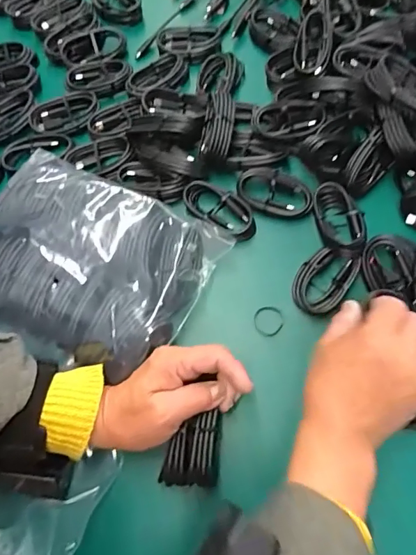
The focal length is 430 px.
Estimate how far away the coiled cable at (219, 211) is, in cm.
42.0
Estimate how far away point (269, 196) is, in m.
0.413
